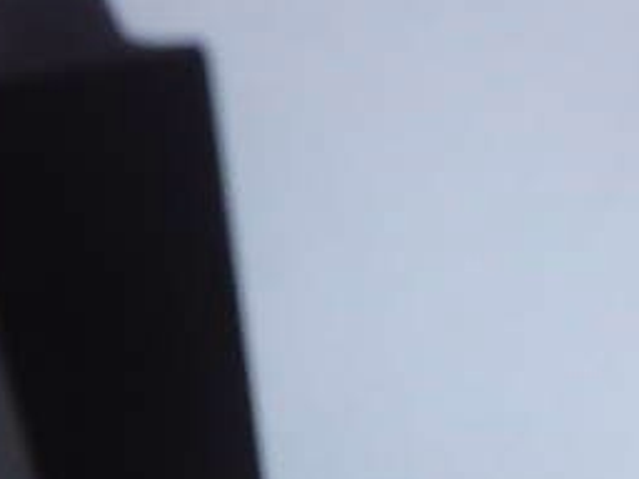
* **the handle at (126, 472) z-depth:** 6.7 centimetres
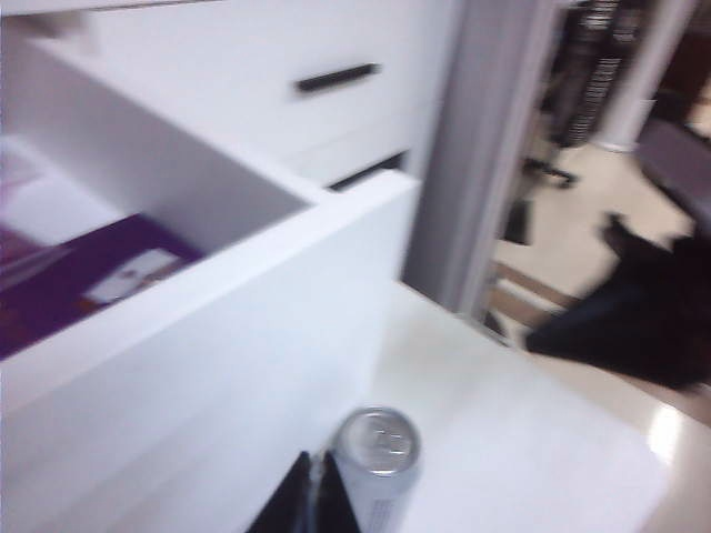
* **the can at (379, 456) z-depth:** 33.3 centimetres
